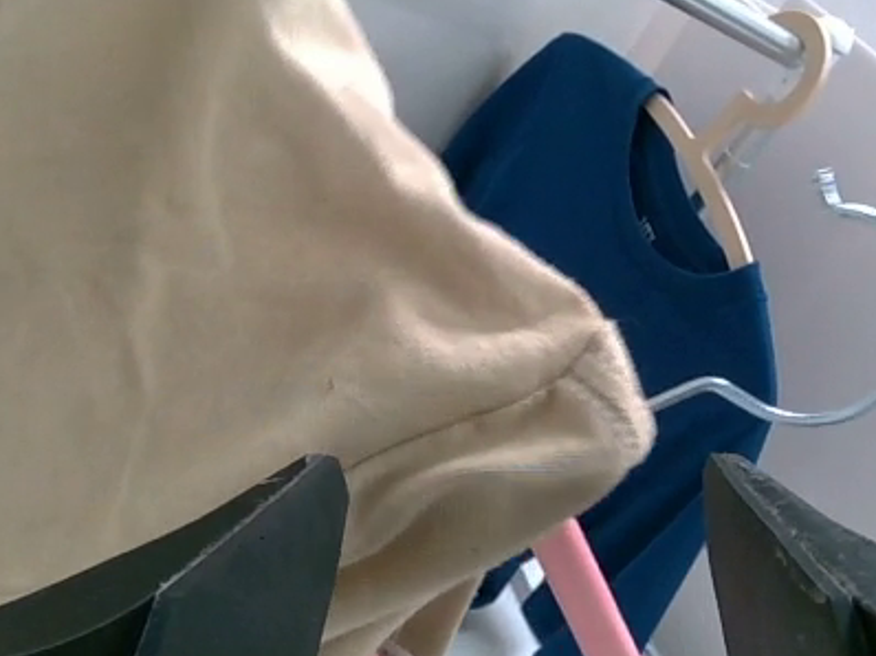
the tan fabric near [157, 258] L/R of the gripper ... left
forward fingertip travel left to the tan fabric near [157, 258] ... 55 millimetres
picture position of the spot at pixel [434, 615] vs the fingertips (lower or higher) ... lower
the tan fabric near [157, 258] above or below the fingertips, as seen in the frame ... above
